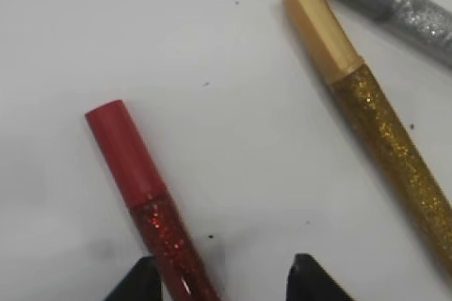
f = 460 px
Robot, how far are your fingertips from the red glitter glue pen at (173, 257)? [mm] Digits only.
26
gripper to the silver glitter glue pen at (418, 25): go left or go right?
right
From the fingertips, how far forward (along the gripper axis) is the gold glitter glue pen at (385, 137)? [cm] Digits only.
4.5
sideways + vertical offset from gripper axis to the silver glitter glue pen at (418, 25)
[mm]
67 right and 53 up
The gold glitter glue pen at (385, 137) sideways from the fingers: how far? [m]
0.056 right
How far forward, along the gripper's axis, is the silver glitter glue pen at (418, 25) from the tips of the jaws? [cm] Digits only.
6.0
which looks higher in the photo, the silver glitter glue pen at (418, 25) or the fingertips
the silver glitter glue pen at (418, 25)
